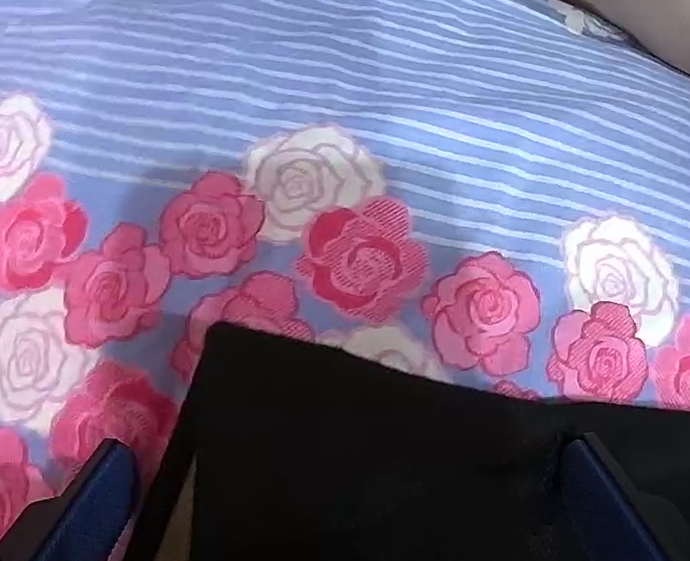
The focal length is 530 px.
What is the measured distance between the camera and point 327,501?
0.117m

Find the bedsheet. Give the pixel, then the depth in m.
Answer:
(346, 86), 0.178 m

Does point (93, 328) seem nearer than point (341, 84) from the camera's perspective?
Yes

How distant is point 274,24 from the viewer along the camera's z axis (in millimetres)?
189

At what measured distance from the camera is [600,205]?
0.164m

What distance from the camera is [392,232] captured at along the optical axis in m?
0.156

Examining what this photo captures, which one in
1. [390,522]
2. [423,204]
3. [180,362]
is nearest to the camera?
[390,522]

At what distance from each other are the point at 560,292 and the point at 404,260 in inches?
1.88

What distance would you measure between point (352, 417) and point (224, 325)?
4.0 centimetres

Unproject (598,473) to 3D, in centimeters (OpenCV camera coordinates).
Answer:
(5.3, 4.0, 9.8)

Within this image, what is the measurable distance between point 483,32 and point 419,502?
17.2 cm

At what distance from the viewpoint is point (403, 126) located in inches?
6.76

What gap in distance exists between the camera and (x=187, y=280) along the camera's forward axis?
14.7 centimetres

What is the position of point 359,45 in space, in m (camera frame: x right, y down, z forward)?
(0.005, -0.087, 0.186)

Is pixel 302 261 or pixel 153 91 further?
pixel 153 91

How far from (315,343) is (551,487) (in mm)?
72

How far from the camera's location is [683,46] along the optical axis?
0.177 m

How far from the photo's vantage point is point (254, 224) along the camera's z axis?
155 millimetres
